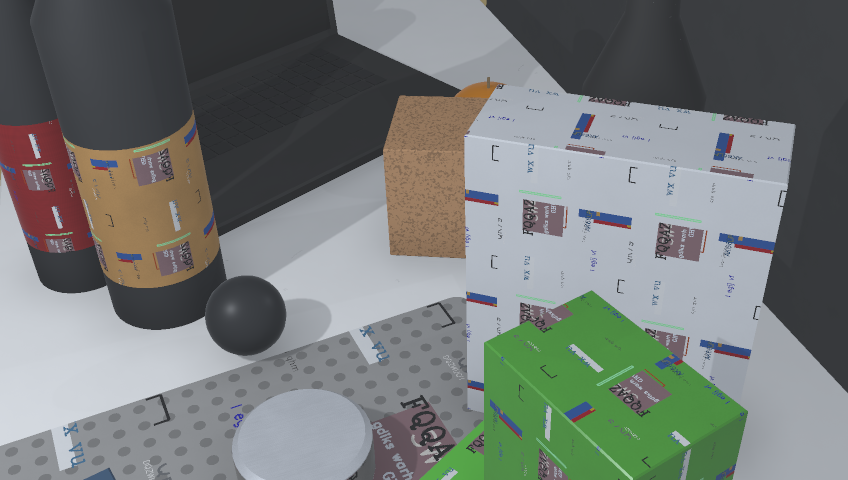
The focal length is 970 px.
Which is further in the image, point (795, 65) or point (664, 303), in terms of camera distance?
point (795, 65)

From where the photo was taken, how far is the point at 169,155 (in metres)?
0.650

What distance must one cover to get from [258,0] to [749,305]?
26.65 inches

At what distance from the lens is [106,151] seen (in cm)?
63.2

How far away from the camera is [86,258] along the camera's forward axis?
2.448 ft

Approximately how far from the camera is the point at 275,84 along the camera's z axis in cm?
100.9

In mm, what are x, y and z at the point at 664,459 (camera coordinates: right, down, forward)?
(99, 90, 400)

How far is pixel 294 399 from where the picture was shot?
2.004ft

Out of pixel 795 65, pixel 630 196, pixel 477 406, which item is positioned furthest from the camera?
pixel 795 65

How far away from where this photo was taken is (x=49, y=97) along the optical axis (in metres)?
0.669

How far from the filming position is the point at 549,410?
43.1cm

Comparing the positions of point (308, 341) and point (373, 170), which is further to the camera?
point (373, 170)

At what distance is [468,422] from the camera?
63.7 cm

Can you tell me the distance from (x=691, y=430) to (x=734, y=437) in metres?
0.027

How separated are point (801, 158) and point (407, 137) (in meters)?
0.353

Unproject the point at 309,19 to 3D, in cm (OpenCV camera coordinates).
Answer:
(-12.7, -24.4, 107.7)

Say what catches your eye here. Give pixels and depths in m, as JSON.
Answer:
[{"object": "ball", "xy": [245, 315], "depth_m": 0.661}]

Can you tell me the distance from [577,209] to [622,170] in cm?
3.6
